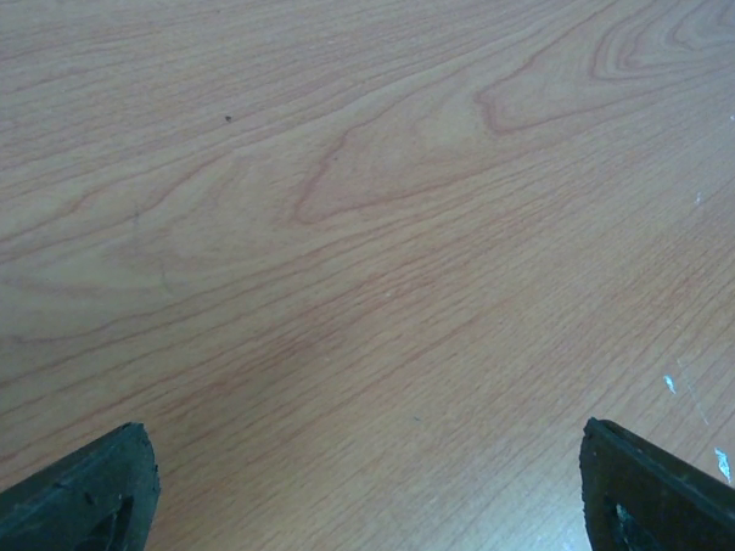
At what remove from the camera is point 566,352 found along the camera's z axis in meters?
0.188

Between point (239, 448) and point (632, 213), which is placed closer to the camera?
point (239, 448)

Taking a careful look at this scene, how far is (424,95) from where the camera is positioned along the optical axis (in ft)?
0.678

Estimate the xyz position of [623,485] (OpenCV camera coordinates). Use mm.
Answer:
(43, 35, 79)

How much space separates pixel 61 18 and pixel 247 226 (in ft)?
0.306

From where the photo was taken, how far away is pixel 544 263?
0.656 feet

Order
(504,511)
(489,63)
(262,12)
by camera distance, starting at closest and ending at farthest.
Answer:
(504,511) → (262,12) → (489,63)

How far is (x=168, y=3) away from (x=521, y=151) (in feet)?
0.514

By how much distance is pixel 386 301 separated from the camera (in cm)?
16.5

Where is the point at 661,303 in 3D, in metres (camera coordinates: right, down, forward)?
(0.135, 0.013, 0.219)

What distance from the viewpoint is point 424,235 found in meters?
0.181

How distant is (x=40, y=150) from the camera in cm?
13.8

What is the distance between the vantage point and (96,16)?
0.160 meters

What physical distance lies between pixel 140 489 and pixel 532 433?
0.131m

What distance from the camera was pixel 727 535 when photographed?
0.058m

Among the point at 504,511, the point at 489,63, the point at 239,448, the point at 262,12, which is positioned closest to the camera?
the point at 239,448

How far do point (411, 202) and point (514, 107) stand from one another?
8.5 cm

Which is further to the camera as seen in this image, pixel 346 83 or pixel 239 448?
pixel 346 83

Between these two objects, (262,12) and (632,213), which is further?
(632,213)

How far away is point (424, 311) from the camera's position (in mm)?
170

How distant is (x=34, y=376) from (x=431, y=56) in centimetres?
19.6

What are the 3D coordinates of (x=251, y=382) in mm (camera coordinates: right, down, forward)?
(-34, 31, 139)

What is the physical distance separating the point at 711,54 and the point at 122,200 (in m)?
0.378
